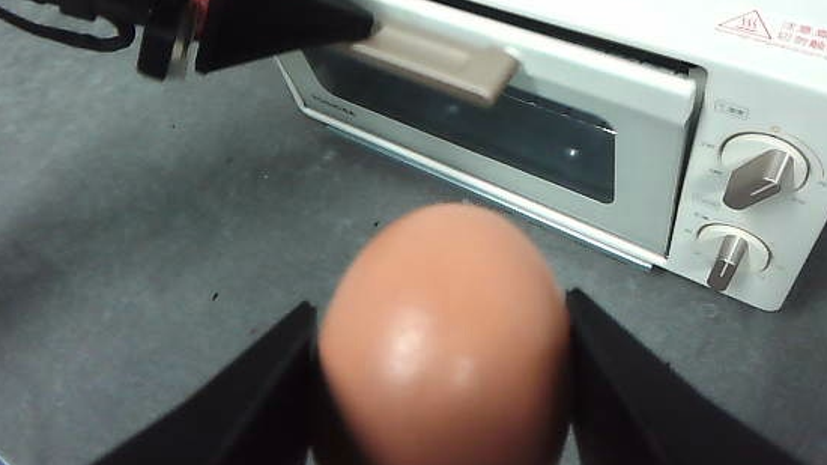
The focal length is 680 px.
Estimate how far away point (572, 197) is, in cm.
41.9
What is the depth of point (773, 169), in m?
0.285
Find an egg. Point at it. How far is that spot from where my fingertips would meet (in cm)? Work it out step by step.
Where the fingertips would meet: at (442, 317), depth ≈ 12.3 cm
Egg: at (444, 336), depth ≈ 9.0 cm
Ahead = object depth - fingertip depth = 9.0 - 12.3 = -3.3 cm
Right of the fingertips ≈ 0.0 cm
Down from the fingertips ≈ -0.5 cm
Total distance = √(ahead² + right² + down²) = √((-3.3)² + 0.0² + (-0.5)²) = 3.3 cm
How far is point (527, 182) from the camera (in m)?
0.439
